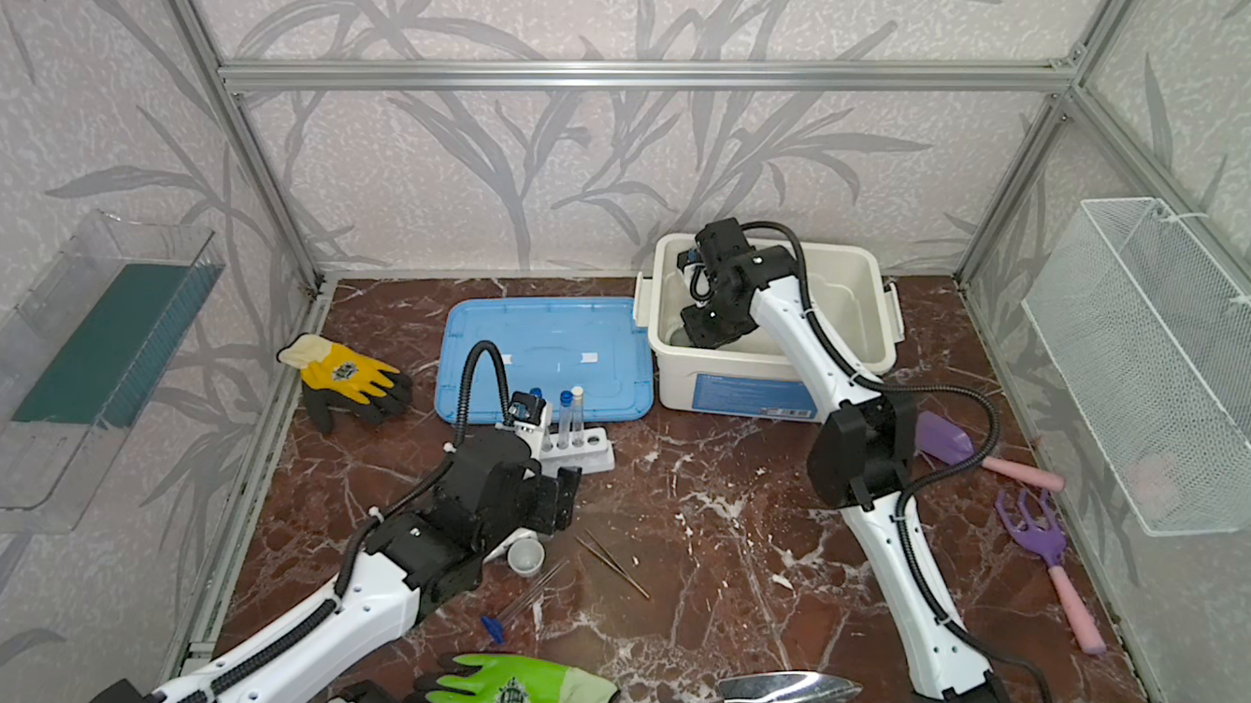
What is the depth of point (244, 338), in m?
1.095
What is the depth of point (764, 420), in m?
1.052
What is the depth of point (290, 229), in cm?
116.7
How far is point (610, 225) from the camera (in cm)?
122.1
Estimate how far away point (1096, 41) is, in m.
0.923
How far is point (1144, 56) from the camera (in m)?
0.881
